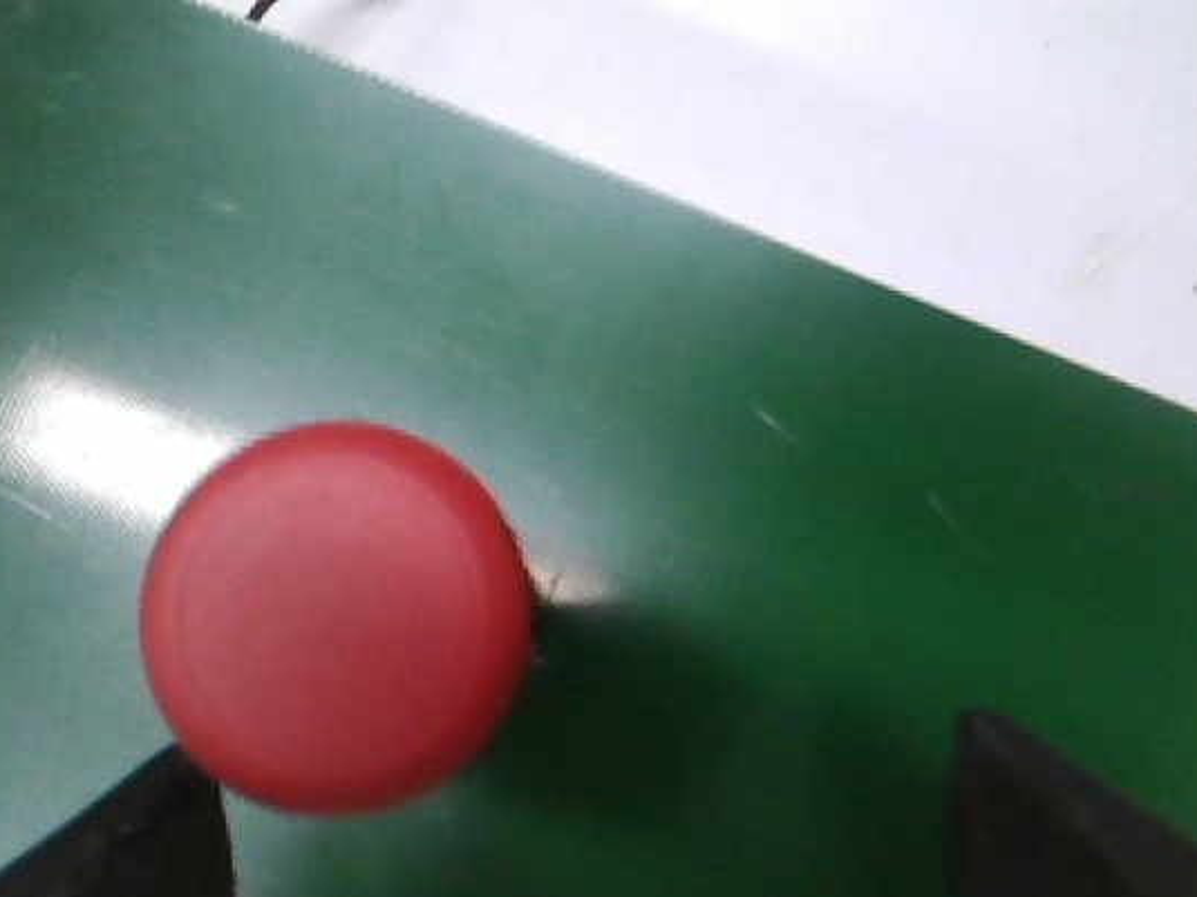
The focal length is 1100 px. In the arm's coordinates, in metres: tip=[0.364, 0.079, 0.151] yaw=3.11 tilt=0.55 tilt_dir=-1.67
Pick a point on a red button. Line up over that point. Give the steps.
Red button: pixel (338, 582)
Going straight down, the gripper lands at: (586, 782)
Error right in the image ~ -0.022 m
Error up in the image ~ 0.020 m
Image right, in the arm's axes = (cos(yaw), sin(yaw)) = (cos(3.11), sin(3.11)) = (-1.000, 0.032)
Image up, in the arm's axes = (-sin(yaw), cos(yaw)) = (-0.032, -1.000)
Move = error right * image right + error up * image up = -0.022 * (-1.000, 0.032) + 0.020 * (-0.032, -1.000) = (0.021, -0.021) m
Target = tip + move = (0.364, 0.079) + (0.021, -0.021) = (0.385, 0.058) m
Distance to move = sqrt(0.021**2 + (-0.021)**2) = 0.030 m
Lined up to begin with (within 0.02 m)? 0.030 >= 0.02, so no
